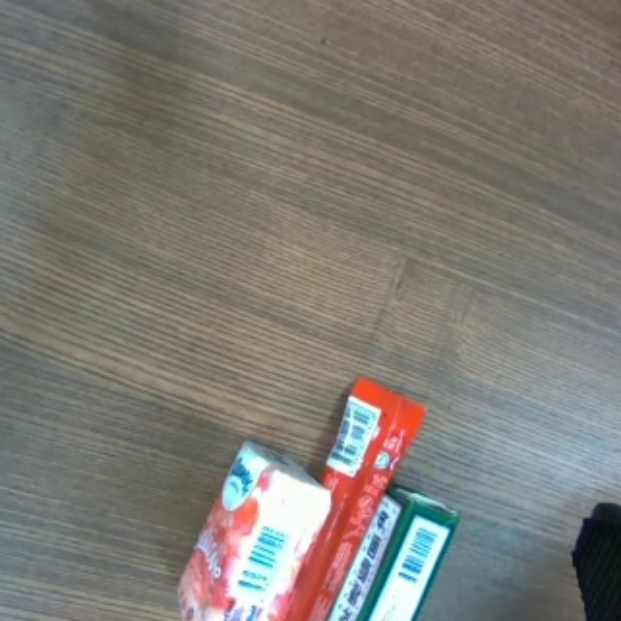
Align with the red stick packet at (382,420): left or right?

right

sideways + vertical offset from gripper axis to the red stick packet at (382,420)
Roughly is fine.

right: 5 cm, down: 9 cm

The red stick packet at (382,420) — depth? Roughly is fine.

roughly 28 cm

